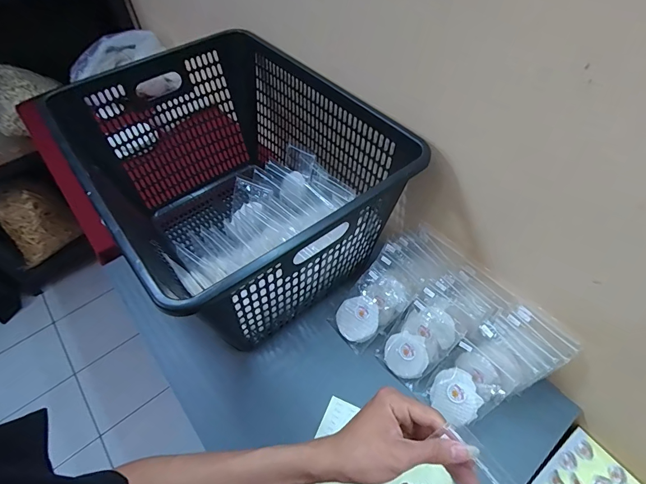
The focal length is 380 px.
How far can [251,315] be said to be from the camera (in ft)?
1.808

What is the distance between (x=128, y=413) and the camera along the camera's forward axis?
149.5cm

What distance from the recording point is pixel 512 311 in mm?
580

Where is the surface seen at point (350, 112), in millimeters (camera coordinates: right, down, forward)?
(47, -219, 639)

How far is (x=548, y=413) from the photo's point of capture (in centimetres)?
58.8

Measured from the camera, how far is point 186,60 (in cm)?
75.6

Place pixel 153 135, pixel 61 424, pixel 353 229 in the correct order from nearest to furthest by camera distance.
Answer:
pixel 353 229
pixel 153 135
pixel 61 424

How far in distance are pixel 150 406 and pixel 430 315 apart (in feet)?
4.423

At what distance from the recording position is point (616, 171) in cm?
65.8

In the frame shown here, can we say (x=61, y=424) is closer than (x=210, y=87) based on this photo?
No

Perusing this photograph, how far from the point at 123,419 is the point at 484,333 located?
58.38 inches

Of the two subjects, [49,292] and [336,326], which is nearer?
[336,326]

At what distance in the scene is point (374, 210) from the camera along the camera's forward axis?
56.0cm

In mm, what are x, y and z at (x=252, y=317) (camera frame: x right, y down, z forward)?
(-104, 112, 557)

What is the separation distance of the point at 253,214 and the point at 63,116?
351 mm

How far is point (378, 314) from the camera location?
0.675m

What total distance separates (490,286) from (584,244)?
0.245 m

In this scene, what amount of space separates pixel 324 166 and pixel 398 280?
280 millimetres

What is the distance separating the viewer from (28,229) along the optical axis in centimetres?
172.4

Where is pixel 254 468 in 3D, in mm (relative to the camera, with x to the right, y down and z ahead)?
(-67, 221, 367)

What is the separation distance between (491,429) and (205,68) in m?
0.863

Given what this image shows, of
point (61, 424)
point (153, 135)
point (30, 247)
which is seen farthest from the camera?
point (30, 247)

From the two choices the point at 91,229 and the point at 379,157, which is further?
the point at 91,229
